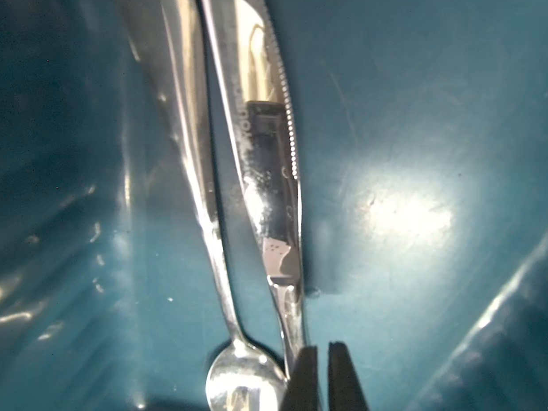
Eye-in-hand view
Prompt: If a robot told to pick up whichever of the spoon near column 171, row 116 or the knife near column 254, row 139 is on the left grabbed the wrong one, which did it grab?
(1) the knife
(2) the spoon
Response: 1

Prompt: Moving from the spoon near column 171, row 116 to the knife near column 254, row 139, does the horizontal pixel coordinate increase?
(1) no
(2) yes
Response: 2

